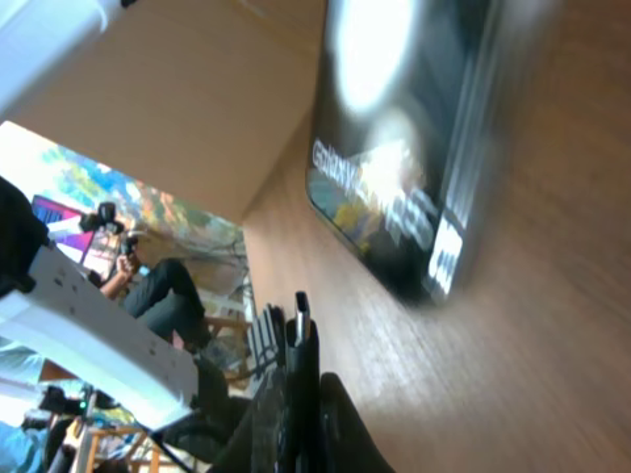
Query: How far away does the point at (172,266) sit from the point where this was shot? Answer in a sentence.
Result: Measured from the camera, the point at (172,266) is 1.93 m away.
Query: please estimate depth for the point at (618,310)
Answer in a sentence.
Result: The camera sees the point at (618,310) at a depth of 0.28 m.
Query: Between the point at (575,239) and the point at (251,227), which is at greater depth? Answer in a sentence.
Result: Of the two, the point at (575,239) and the point at (251,227), the farther is the point at (251,227).
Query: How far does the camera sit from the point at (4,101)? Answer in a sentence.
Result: In this image, the depth of the point at (4,101) is roughly 0.22 m.
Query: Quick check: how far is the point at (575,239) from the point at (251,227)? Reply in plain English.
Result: Straight-line distance, the point at (575,239) to the point at (251,227): 0.66 m.
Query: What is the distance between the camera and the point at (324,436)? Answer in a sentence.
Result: From where the picture was taken, the point at (324,436) is about 0.07 m away.
